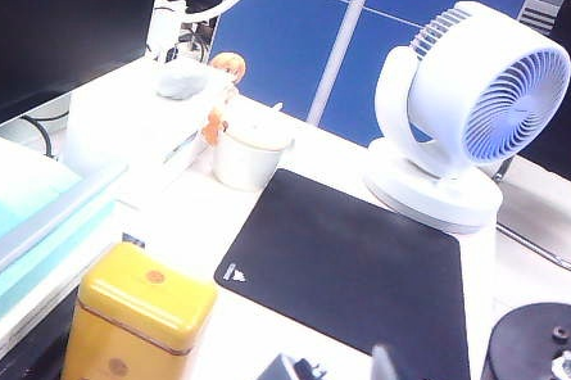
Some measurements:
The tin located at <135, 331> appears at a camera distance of 15 in.
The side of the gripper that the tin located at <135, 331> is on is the left.
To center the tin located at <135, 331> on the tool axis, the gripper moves 1 in left and 9 in down.
